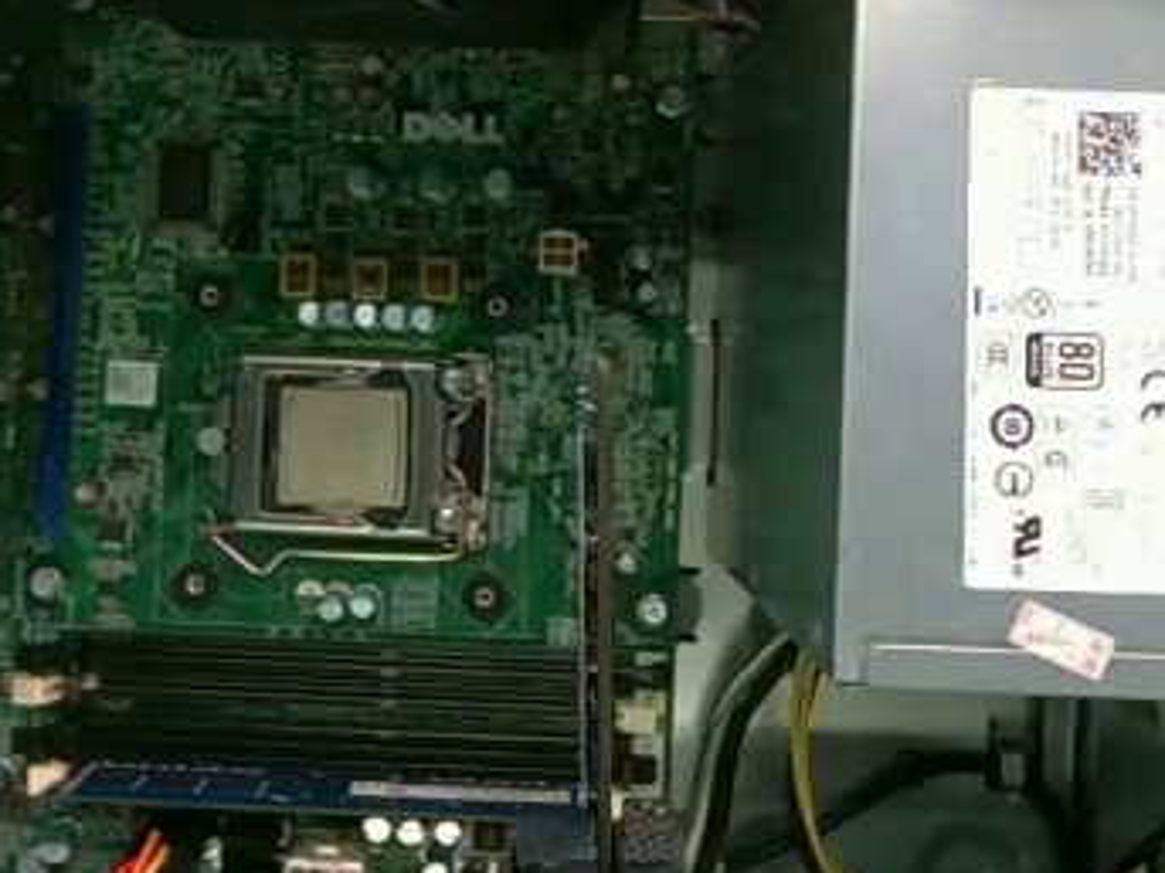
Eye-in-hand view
Operator: Which horizontal direction does the blue strip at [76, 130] take toward the CPU socket in this image, right or left? Format: JSON
Robot: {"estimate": "right"}
Operator: Would the CPU socket be too wide for fingers opened to 3 centimeters? Format: JSON
Robot: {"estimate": true}
Operator: To put the blue strip at the motherboard at [202, 368], which way in the frame must it move? Answer with up or down. Format: JSON
Robot: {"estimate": "down"}
Operator: How must the CPU socket at [354, 446] translate in the camera frame (left/right, up/down, forward/back) to arrive where the motherboard at [202, 368] is? (Unit: cm) Count right and down and forward as positive. Format: JSON
Robot: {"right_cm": -4.1, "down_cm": -2.0, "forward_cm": 0.7}
